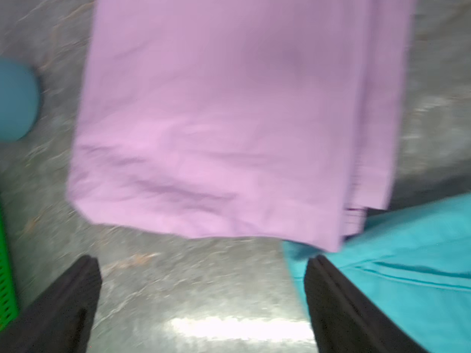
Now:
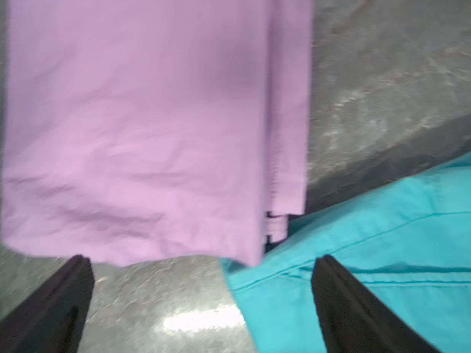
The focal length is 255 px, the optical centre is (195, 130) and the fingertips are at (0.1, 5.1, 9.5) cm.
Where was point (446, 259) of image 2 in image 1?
out of view
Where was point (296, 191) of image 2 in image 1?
[379, 186]
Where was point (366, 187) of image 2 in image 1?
[443, 194]
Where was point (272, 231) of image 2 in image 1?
[347, 223]
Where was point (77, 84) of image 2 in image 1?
[160, 64]
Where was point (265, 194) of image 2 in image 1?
[348, 184]
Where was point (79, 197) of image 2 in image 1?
[151, 169]
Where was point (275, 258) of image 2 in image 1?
[349, 250]
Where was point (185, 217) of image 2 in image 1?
[261, 199]
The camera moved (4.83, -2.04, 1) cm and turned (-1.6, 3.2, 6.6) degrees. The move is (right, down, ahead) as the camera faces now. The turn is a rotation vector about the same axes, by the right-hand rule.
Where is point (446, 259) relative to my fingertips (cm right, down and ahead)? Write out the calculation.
Same point in image 1: out of view, so can't triangulate
Depth by eye ≈ 14.7 cm
Right of the camera ≈ 14.5 cm
Down from the camera ≈ 7.0 cm
Offset = (right, down, depth) − fingertips = (14.5, 7.0, 14.7) − (0.1, 5.1, 9.5) = (14.4, 1.9, 5.2) cm
Is that point where the fingertips would close? no
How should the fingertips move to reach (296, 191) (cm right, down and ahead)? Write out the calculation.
Same point in image 1: (379, 186)
Lens distortion: small
Corrected for the turn = (379, 186) rotated by (1.6, -3.2, -6.6) degrees = (362, 157)
Disparity in x = 362 − 296 = 66 px
Pixels from centre = 362 − 195 = 167 px
Depth = (focal length × move right − pixels from centre × move ahead) / disparity = (255 × 4.83 − 167 × 1) / 66 = (1231.65 − 167) / 66 = 1064.65 / 66 = 16.1 cm
Right of the camera ≈ 6.3 cm
Down from the camera ≈ 3.6 cm
Offset = (right, down, depth) − fingertips = (6.3, 3.6, 16.1) − (0.1, 5.1, 9.5) = (6.2, -1.5, 6.6) cm
Is that point where the fingertips would close? no
